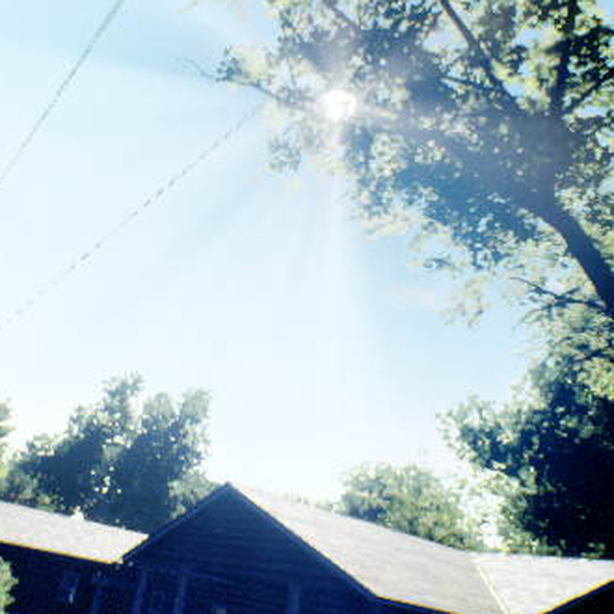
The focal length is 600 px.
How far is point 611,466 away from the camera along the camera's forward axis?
1197 inches

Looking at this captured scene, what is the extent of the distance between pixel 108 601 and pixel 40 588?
14.7 feet

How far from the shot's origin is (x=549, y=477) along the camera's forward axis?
3618 centimetres

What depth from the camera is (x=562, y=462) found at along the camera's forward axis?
32.5m

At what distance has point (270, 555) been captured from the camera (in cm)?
1542

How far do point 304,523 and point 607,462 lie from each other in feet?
70.7

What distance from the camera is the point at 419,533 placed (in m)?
78.4

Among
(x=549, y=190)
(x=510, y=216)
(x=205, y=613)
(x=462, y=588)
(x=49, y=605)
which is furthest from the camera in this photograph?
(x=49, y=605)

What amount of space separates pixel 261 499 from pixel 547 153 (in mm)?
10961

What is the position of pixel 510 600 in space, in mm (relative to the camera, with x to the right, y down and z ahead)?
(4932, 7267, 16413)

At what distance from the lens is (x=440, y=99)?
10619 millimetres

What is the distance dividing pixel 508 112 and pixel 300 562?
427 inches

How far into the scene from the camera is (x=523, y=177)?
14.0m

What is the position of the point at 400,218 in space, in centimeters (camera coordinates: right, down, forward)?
(285, -292, 1948)

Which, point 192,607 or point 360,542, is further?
point 192,607

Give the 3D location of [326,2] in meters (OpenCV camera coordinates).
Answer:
(0.35, -6.48, 12.33)

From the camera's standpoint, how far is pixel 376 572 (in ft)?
45.2

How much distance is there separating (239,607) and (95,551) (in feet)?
56.3

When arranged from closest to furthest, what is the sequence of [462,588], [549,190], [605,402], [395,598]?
1. [549,190]
2. [395,598]
3. [462,588]
4. [605,402]

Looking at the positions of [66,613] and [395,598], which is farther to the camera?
[66,613]

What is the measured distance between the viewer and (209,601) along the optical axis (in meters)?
24.6

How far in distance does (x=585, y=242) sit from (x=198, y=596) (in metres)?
21.4

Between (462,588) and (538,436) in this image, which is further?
(538,436)
